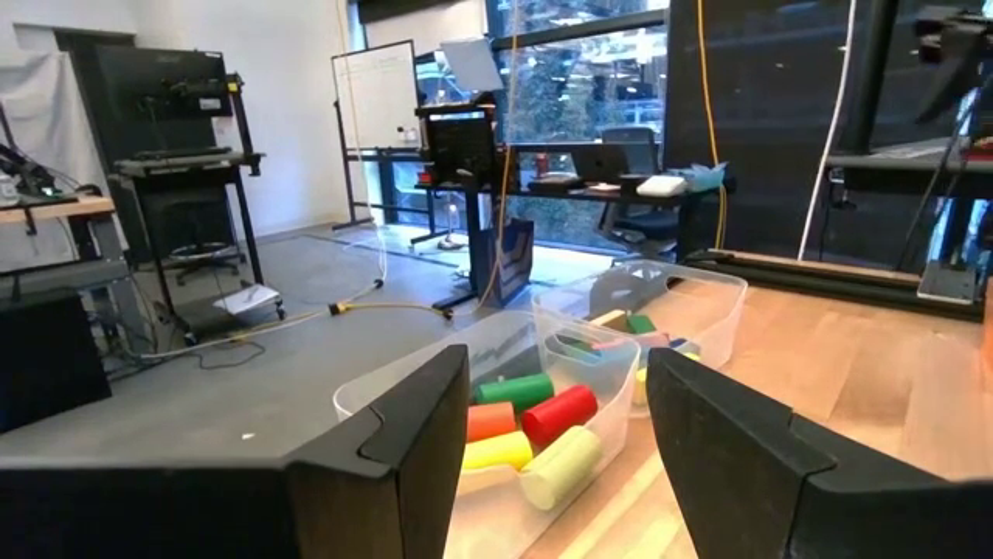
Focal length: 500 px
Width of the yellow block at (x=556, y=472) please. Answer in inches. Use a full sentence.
A gripper closing on the yellow block at (x=556, y=472) needs an opening of about 1.2in.
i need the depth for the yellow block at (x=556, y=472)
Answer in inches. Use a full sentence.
Measured from the camera, the yellow block at (x=556, y=472) is 12.7in away.
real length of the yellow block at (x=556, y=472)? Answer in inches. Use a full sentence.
Along its longest axis, the yellow block at (x=556, y=472) measures 2.6in.
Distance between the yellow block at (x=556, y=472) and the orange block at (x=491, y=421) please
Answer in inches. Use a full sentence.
distance from the yellow block at (x=556, y=472) to the orange block at (x=491, y=421) is roughly 2.8in
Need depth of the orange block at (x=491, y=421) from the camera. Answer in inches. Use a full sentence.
The orange block at (x=491, y=421) lies at roughly 14.8in from the camera.
